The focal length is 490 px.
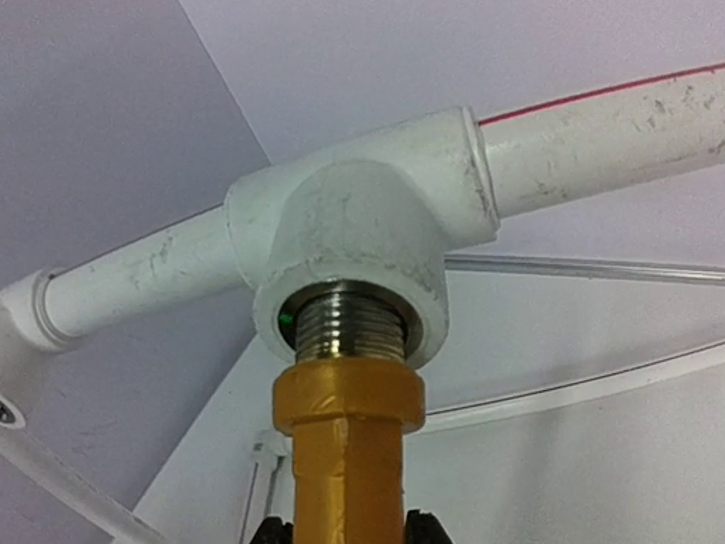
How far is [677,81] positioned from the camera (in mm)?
92

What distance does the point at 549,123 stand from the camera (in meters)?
0.100

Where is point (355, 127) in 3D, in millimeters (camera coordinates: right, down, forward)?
(-9, -199, 654)

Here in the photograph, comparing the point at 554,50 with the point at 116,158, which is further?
the point at 116,158

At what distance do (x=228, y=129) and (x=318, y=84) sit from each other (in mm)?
180

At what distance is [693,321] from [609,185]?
485 millimetres

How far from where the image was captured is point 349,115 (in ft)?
2.106

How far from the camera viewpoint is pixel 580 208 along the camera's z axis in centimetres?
57.2

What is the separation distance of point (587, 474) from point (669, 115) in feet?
1.320

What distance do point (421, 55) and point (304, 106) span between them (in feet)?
0.672

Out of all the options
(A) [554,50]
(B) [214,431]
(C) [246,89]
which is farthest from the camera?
(C) [246,89]

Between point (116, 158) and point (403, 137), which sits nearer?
point (403, 137)

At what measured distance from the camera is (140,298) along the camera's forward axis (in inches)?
5.53

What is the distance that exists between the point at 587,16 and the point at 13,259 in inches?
26.31

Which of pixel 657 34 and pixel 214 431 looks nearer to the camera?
pixel 657 34

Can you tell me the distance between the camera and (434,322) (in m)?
0.097

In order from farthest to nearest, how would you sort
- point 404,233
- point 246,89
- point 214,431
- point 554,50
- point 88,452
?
point 246,89 > point 214,431 > point 88,452 > point 554,50 > point 404,233

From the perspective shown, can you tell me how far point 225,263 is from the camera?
5.02 inches

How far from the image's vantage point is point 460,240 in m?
0.112

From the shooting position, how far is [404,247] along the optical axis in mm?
95

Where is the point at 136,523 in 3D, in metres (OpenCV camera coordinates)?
(-0.182, 0.202, 0.328)

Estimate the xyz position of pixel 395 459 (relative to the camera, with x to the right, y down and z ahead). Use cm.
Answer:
(0.6, 3.4, 8.3)

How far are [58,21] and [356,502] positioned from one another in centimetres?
65.0
